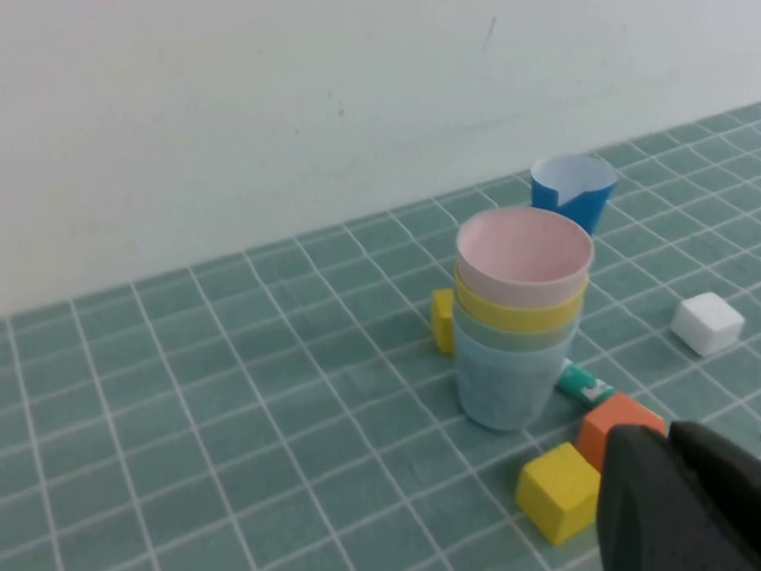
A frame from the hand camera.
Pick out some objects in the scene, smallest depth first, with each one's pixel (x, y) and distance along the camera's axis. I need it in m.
yellow block: [558, 490], 0.405 m
yellow cup: [505, 318], 0.408 m
light blue cup: [500, 390], 0.448 m
orange block: [620, 408], 0.451 m
pink cup: [526, 257], 0.455 m
green marker: [577, 382], 0.495 m
blue cup: [578, 188], 0.500 m
white block: [708, 324], 0.522 m
yellow block: [442, 300], 0.539 m

